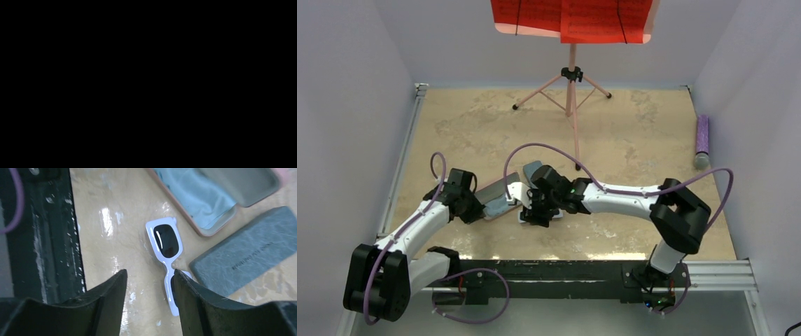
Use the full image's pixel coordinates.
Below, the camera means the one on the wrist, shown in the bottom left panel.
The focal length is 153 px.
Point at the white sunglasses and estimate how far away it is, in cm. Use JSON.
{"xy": [167, 242], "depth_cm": 21.9}
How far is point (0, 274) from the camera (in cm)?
23.9
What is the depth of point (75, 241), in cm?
24.4
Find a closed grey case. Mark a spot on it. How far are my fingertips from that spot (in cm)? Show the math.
Where the fingertips would meet: pixel (149, 281), depth ≈ 14.8 cm
Closed grey case: pixel (245, 255), depth ≈ 21.0 cm
Ahead = object depth − fingertip depth = 21.0 − 14.8 = 6.2 cm
Right of the fingertips ≈ 13.3 cm
Down from the fingertips ≈ -2.3 cm
Total distance = √(ahead² + right² + down²) = √(6.2² + 13.3² + (-2.3)²) = 14.9 cm
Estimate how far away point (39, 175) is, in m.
0.238
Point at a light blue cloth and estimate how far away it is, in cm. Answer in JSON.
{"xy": [196, 196], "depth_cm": 23.6}
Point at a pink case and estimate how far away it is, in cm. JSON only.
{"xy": [192, 225], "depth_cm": 24.4}
